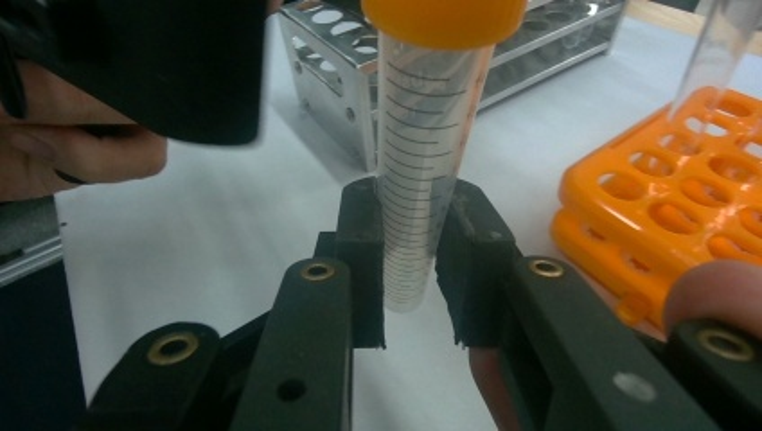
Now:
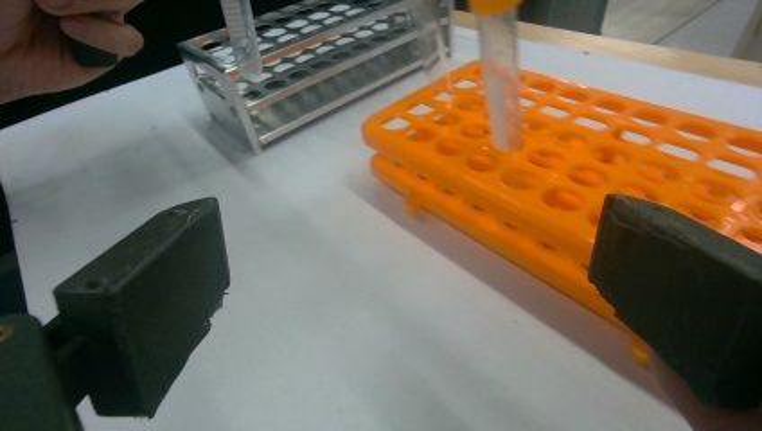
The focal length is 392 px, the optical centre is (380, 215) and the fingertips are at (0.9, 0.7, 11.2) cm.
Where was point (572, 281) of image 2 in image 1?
out of view
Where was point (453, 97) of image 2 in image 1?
[683, 143]
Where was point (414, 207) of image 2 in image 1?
[633, 317]
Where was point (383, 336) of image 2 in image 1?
out of view
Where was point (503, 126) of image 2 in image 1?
out of view
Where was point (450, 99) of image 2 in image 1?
[678, 145]
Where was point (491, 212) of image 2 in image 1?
out of view
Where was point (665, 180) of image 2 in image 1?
out of view
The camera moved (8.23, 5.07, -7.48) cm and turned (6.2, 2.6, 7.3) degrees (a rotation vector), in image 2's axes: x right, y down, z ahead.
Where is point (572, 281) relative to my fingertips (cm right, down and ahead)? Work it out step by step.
Same point in image 1: out of view, so can't triangulate
Estimated depth ~ 17.8 cm
Right of the camera = (x - centre x) * depth / focal length = (572 - 380) * 17.8 / 392 = 8.7 cm
Down from the camera = (y - centre y) * depth / focal length = (281 - 215) * 17.8 / 392 = 3.0 cm
Offset = (right, down, depth) - fingertips = (8.7, 3.0, 17.8) - (0.9, 0.7, 11.2) = (7.8, 2.3, 6.6) cm
Would closing now pinch that exact spot? no
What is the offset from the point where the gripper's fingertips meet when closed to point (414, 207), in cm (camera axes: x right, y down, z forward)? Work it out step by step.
Same point in image 1: (633, 317)
Lens distortion: small
With the camera's turn undone = (633, 317) rotated by (-6.2, -2.6, -7.3) degrees = (629, 328)
Parallax in x = 629 - 414 = 215 px
Pixels from centre = 629 - 380 = 249 px
Depth = (focal length * move right - pixels from centre * move ahead) / parallax = (392 * 8.23 - 249 * (-7.48)) / 215 = (3226.16 - (-1862.52)) / 215 = 5088.68 / 215 = 23.7 cm
Right of the camera = (x - centre x) * depth / focal length = (414 - 380) * 23.7 / 392 = 2.1 cm
Down from the camera = (y - centre y) * depth / focal length = (207 - 215) * 23.7 / 392 = -0.5 cm
Offset = (right, down, depth) - fingertips = (2.1, -0.5, 23.7) - (0.9, 0.7, 11.2) = (1.2, -1.2, 12.5) cm
Would closing now pinch that exact spot? no
